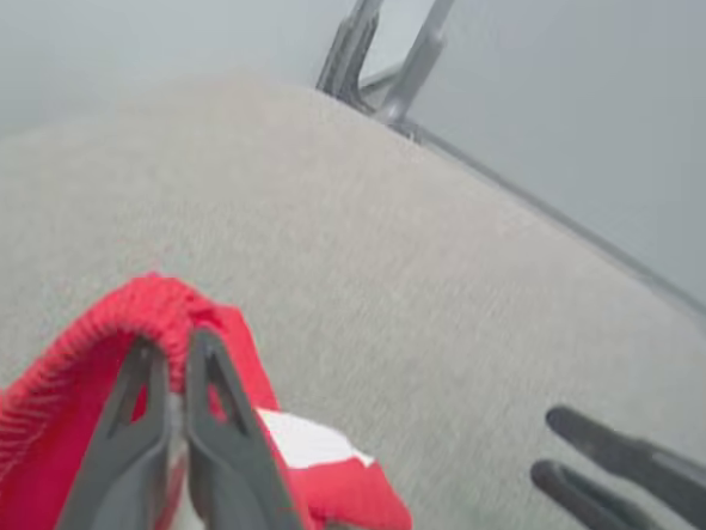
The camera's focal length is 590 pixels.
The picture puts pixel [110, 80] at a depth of 70.5 centimeters.
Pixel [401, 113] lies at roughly 116.8 centimeters from the camera.
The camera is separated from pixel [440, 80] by 108.4 centimeters.
